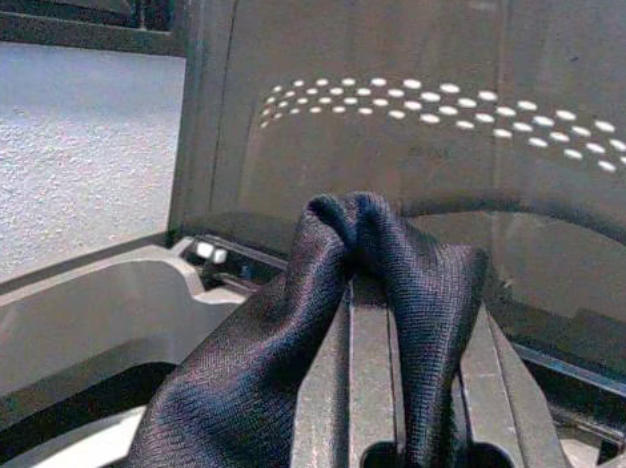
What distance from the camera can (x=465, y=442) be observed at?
67 millimetres

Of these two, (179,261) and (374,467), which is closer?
(374,467)

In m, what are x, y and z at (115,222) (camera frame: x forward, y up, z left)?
(0.613, 0.013, 0.219)

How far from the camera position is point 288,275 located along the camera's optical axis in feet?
0.327

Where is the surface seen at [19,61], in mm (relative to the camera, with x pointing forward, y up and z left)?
(499, 158, 268)

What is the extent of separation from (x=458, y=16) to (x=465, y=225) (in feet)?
0.415

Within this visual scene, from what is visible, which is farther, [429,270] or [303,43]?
[303,43]

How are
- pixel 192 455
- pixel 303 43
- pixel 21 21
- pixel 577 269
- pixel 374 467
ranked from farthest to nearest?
pixel 21 21 > pixel 303 43 > pixel 577 269 > pixel 192 455 > pixel 374 467

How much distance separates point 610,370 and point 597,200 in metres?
0.098

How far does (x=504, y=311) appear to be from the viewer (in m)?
0.326

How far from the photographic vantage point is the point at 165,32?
57.4 cm

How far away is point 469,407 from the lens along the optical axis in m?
0.070

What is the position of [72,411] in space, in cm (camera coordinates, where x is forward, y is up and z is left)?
(40.0, -12.6, 17.0)

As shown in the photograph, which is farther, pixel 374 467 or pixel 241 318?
pixel 241 318

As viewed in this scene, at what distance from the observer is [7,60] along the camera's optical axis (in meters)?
0.492

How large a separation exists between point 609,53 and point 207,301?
12.32 inches

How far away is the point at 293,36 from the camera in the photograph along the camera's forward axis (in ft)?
1.247

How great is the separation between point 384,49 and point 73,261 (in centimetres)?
26.3

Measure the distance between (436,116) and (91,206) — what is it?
40.8cm

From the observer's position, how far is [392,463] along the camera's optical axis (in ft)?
0.219

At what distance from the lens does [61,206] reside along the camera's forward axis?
567mm

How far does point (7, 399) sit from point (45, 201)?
24.4 cm

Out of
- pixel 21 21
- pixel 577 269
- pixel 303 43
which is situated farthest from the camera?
pixel 21 21
